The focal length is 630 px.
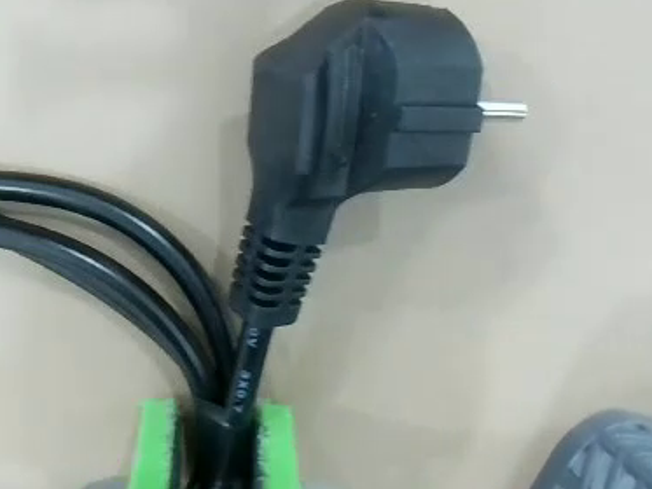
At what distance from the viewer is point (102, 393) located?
5.67 inches

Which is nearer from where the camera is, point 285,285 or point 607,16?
point 285,285

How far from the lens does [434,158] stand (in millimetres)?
113

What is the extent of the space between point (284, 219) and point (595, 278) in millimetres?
92

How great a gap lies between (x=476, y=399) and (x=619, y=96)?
0.088 metres

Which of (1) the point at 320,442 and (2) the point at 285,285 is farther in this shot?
(1) the point at 320,442

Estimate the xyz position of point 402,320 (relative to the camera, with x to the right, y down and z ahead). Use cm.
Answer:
(1.9, 1.8, 15.4)

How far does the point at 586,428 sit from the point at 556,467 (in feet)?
0.046

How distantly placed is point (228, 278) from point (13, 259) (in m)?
0.050

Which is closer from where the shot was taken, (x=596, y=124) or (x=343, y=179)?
(x=343, y=179)

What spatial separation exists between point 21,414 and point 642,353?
0.564ft

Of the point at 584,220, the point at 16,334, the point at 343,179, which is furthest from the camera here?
the point at 584,220

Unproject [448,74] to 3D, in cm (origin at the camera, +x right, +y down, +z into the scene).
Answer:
(2.2, -3.0, 10.7)

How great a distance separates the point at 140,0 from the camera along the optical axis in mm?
125

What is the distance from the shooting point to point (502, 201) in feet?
0.496

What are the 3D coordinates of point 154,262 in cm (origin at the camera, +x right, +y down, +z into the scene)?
(-3.9, 0.4, 14.1)

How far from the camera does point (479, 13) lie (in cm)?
13.9

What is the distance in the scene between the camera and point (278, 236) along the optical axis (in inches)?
4.71

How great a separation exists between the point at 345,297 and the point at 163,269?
1.68 inches

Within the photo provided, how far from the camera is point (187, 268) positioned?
0.137 metres

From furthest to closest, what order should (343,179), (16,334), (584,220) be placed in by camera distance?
(584,220) → (16,334) → (343,179)

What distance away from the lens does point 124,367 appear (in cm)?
14.3

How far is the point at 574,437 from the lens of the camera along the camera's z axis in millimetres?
170
